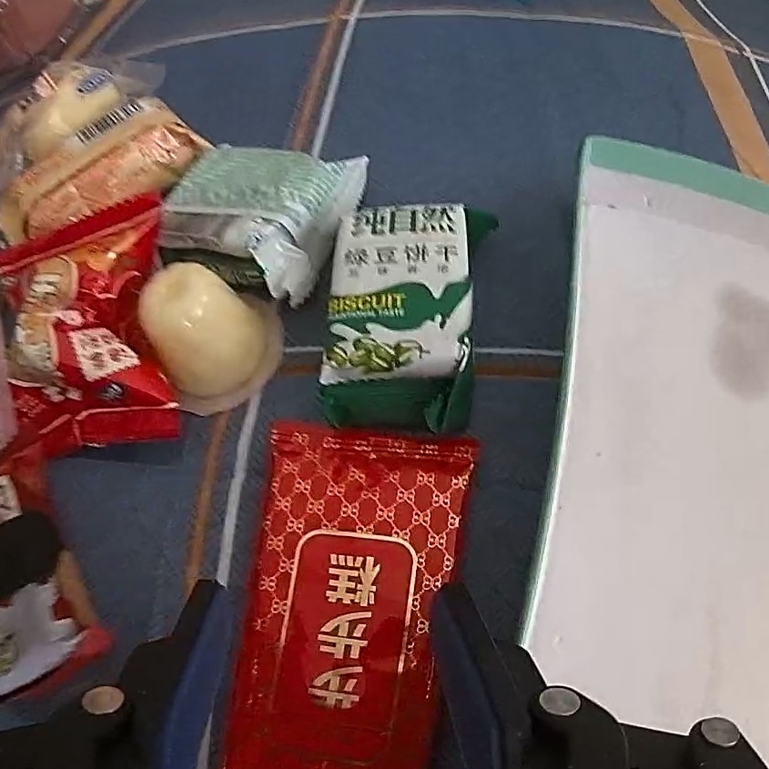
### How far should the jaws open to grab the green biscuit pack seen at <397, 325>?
41 mm

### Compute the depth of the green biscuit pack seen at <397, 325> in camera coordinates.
149 mm

